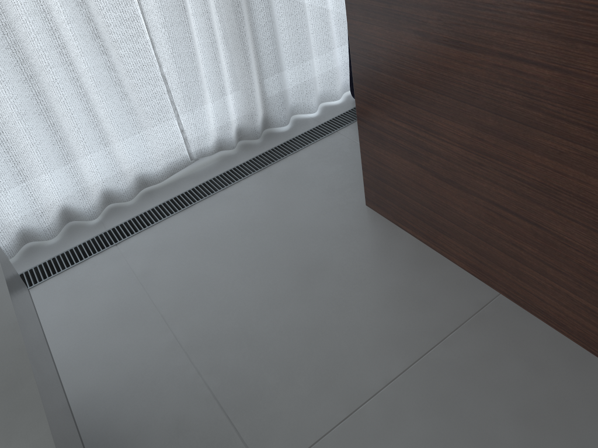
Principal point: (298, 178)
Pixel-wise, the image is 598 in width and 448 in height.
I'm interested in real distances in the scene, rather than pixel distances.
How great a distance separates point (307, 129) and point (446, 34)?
48.7 inches

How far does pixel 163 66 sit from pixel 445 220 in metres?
1.20

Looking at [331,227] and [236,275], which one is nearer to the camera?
[236,275]

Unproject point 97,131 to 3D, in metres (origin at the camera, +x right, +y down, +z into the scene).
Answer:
(-0.75, -0.17, 1.93)

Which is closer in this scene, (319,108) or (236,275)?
(236,275)

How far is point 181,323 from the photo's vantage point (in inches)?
61.4

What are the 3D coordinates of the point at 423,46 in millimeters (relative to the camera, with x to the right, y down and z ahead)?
(310, -326, 1283)

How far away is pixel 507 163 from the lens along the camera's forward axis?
4.02ft

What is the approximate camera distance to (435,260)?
161 cm

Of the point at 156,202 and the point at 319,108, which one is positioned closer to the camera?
the point at 156,202

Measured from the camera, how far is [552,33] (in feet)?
3.24

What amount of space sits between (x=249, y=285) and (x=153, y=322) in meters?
0.31

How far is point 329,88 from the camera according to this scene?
99.3 inches

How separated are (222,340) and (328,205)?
66cm

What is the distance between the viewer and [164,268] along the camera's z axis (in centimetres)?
177

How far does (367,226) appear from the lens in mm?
1789

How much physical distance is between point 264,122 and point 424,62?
1.20 meters

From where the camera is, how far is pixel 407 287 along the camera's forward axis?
1.54m

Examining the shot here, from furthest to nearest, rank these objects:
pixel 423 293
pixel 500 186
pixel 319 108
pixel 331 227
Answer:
pixel 319 108 → pixel 331 227 → pixel 423 293 → pixel 500 186

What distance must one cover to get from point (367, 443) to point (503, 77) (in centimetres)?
88

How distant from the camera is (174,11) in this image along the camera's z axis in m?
1.91

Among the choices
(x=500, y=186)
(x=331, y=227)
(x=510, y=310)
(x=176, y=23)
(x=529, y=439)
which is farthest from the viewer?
(x=176, y=23)

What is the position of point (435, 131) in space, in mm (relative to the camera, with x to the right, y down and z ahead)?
(368, -125, 1386)
